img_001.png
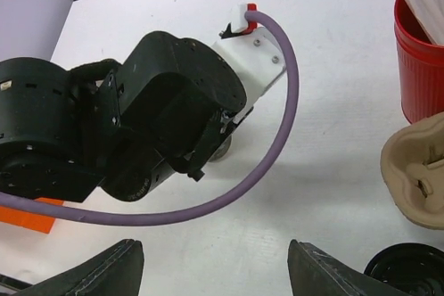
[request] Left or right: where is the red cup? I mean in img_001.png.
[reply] right
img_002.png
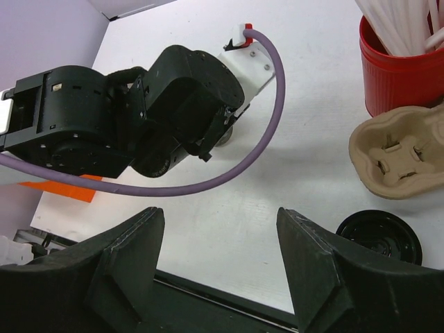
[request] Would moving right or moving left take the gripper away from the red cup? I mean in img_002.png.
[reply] left
